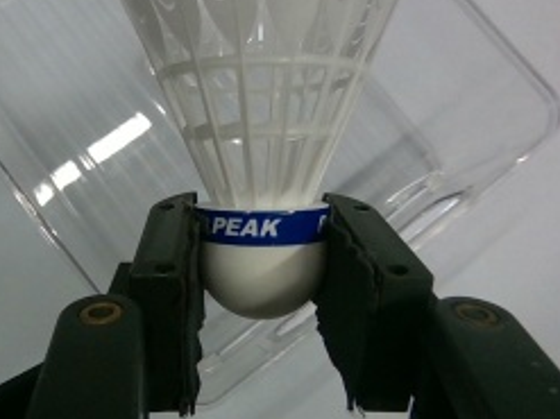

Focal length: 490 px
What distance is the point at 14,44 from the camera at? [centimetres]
22.3
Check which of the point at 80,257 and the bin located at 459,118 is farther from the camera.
bin located at 459,118
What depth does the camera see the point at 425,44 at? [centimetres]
25.7
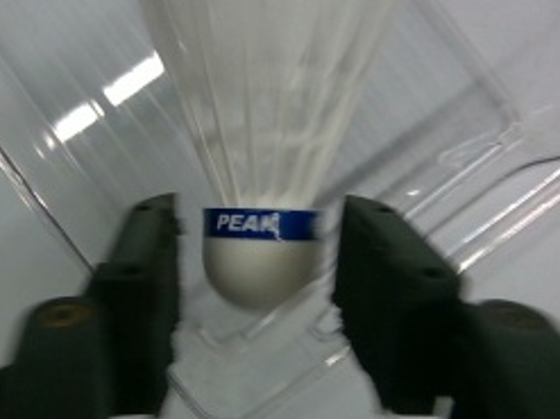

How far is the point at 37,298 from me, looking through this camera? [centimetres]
18.2
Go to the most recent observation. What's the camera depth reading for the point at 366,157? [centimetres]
19.9
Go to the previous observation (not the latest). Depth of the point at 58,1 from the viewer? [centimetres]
23.0
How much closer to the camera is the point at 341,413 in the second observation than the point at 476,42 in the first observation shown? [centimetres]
6.8
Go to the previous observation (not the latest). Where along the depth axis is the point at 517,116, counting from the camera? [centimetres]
25.9
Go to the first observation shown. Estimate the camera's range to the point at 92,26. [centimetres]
23.1
